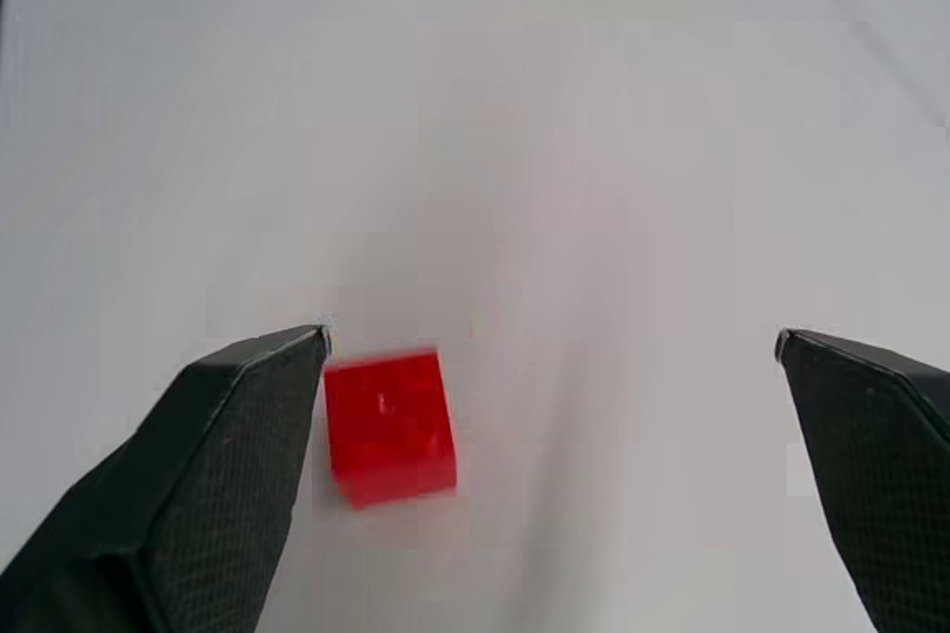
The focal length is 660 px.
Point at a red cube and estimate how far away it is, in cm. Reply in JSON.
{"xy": [388, 426], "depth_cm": 15.6}
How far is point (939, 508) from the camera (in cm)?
6.5
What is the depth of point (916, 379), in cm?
7.2
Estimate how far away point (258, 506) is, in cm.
7.4
